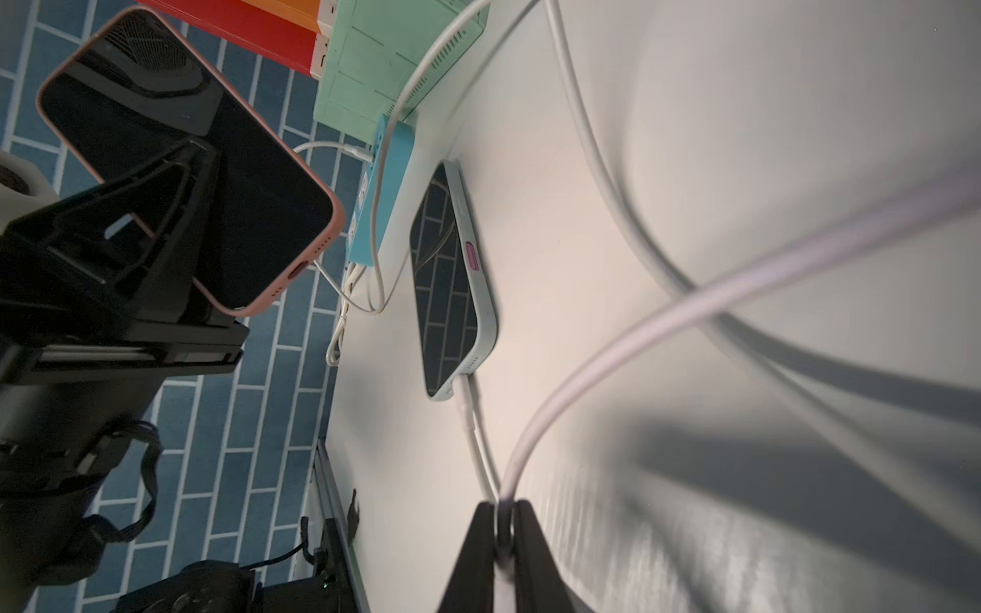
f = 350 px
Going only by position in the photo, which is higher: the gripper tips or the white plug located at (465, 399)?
the white plug located at (465, 399)
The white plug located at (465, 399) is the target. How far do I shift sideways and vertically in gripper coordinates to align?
left by 1.6 centimeters, then down by 2.6 centimeters
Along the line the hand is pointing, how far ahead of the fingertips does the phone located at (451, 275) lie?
approx. 12.7 centimeters
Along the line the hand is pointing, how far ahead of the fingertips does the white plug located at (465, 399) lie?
approx. 7.7 centimeters
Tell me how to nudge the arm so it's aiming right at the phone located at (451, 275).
left by 2.7 centimeters, then up by 1.8 centimeters
